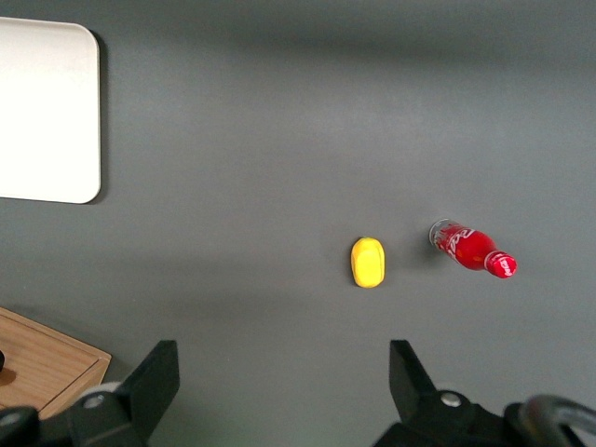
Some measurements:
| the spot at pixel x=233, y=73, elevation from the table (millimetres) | 0 |
